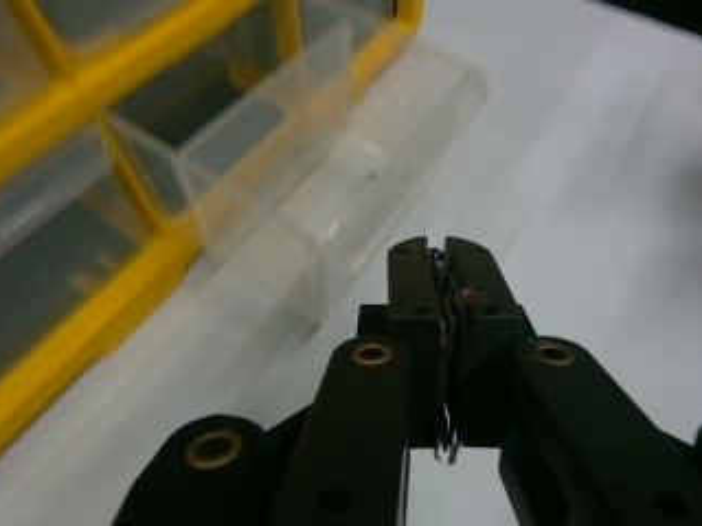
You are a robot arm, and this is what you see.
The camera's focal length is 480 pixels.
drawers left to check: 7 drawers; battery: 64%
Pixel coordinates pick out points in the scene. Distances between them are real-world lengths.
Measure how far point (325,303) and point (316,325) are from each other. about 4.5 centimeters
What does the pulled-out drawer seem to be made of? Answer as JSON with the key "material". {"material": "clear plastic"}
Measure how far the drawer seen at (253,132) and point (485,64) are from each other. about 23.5 centimeters
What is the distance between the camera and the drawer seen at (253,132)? about 21.7 centimeters
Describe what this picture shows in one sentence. A black two-fingered gripper is over a pale surface, next to a yellow-framed storage cabinet with a clear drawer pulled open.
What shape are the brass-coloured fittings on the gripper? Round, like rings
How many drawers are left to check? 7 drawers
